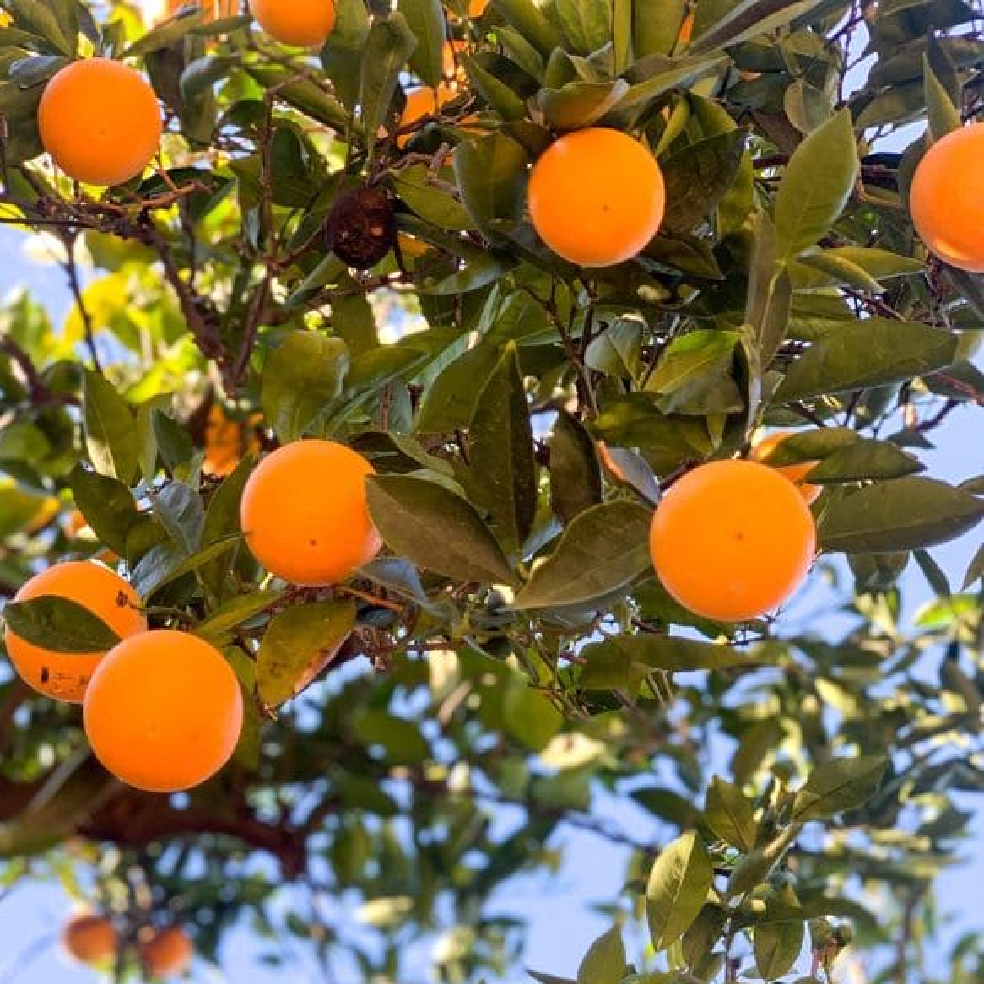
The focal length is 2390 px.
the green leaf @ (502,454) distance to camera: 1140 millimetres
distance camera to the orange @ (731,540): 1047 millimetres
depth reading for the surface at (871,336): 1134 millimetres
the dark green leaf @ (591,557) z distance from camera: 1107 millimetres
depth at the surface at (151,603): 1251 millimetres
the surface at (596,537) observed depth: 1108 millimetres
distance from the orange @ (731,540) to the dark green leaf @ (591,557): 83 millimetres
